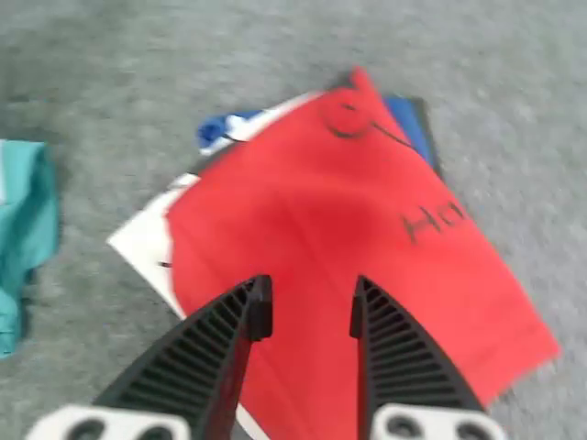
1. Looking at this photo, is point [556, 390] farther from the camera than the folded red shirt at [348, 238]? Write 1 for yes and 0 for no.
1
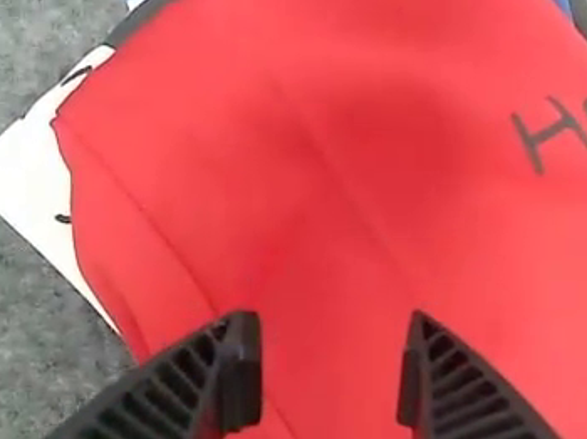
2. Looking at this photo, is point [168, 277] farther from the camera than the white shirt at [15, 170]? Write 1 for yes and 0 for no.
0
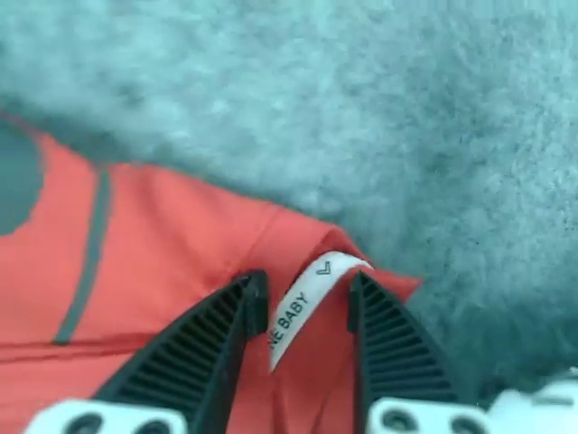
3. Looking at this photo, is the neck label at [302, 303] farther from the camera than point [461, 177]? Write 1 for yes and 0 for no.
0
